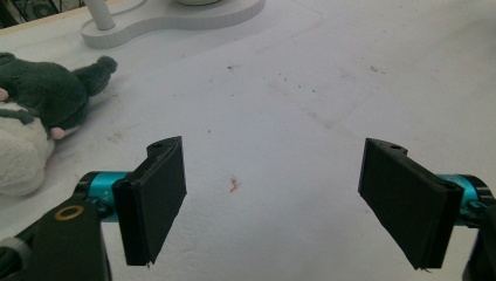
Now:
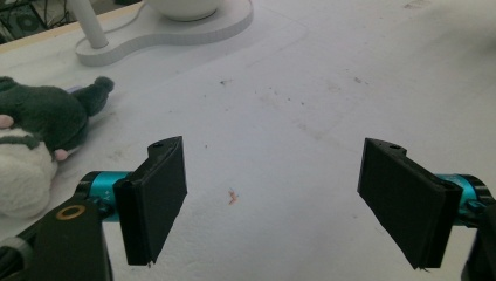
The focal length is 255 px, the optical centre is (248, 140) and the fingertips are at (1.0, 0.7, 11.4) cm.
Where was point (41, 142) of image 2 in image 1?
[36, 118]
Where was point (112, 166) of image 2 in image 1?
[111, 148]
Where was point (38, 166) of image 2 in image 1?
[30, 142]
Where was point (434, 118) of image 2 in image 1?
[457, 110]
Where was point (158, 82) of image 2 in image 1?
[163, 65]
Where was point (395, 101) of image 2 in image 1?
[414, 91]
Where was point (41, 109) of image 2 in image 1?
[38, 84]
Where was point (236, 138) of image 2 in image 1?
[242, 124]
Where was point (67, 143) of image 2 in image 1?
[64, 121]
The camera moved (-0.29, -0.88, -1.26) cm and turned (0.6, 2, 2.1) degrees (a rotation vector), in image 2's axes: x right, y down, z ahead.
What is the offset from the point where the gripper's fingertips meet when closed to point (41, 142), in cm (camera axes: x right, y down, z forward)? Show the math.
Same point in image 1: (36, 118)
Lens distortion: small
Without the rotation = (36, 118) rotated by (-0.6, -2, -2.1) degrees = (20, 128)
Shift in x = 20 - 41 = -21 px
Pixels from centre = 20 - 248 = -228 px
Depth = (focal length · move right - pixels from centre · move ahead) / shift = (255 · (-0.29) - (-228) · (-1.26)) / (-21) = (-73.95 - 287.28) / (-21) = -361.23 / (-21) = 17.2 cm
Right of the camera ≈ -14.1 cm
Down from the camera ≈ 0.2 cm
From the fingertips = (right, down, depth) - fingertips = (-14.1, 0.2, 17.2) - (1.0, 0.7, 11.4) = (-15.1, -0.5, 5.8) cm
Between the fingers? no
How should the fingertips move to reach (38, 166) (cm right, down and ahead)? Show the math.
Same point in image 1: (30, 142)
Lens distortion: small
Without the rotation = (30, 142) rotated by (-0.6, -2, -2.1) degrees = (14, 153)
Shift in x = 14 - 38 = -24 px
Pixels from centre = 14 - 248 = -234 px
Depth = (focal length · move right - pixels from centre · move ahead) / shift = (255 · (-0.29) - (-234) · (-1.26)) / (-24) = (-73.95 - 294.84) / (-24) = -368.79 / (-24) = 15.4 cm
Right of the camera ≈ -12.9 cm
Down from the camera ≈ 1.6 cm
From the fingertips = (right, down, depth) - fingertips = (-12.9, 1.6, 15.4) - (1.0, 0.7, 11.4) = (-13.9, 0.9, 4.0) cm
Between the fingers? no
